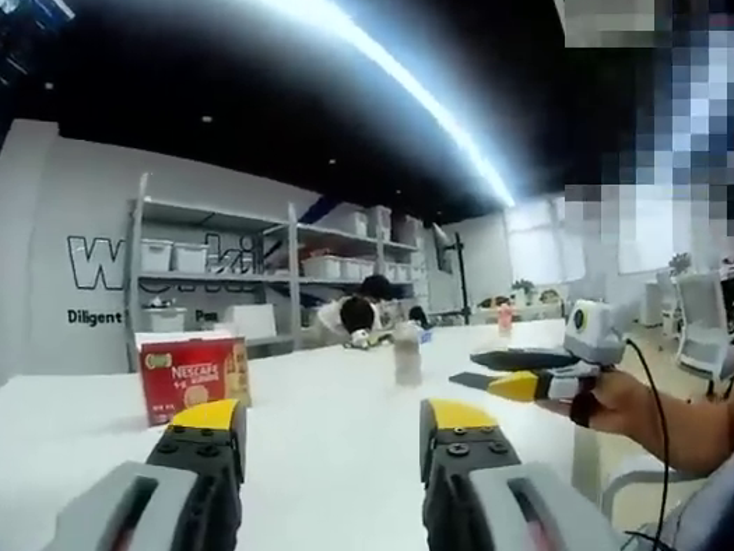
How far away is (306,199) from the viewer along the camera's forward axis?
156.26 inches

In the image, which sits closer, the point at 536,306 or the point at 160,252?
the point at 160,252

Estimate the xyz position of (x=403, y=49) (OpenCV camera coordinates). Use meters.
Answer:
(0.298, -1.605, 1.655)

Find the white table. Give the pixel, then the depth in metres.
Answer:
[325,390], 0.743 metres

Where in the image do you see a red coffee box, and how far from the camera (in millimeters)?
[195, 374], 493 millimeters

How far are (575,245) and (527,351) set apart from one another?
536.0cm

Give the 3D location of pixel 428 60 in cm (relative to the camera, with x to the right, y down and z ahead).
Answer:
(50.3, -161.0, 177.4)

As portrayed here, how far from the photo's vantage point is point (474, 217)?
5726 millimetres

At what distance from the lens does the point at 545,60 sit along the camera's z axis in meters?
1.60

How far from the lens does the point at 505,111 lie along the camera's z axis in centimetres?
241.7

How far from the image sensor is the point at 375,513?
23.8 centimetres

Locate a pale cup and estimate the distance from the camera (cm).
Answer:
(407, 353), 76.0 cm

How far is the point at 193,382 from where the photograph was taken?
48.8cm

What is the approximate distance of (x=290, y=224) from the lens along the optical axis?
2789mm

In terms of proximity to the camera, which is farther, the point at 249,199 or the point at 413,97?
the point at 249,199

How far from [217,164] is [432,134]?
2.44 metres

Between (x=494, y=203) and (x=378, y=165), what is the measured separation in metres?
2.81

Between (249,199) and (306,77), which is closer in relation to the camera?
(306,77)

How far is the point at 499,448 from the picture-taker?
6.8cm

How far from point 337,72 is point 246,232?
6.425 feet
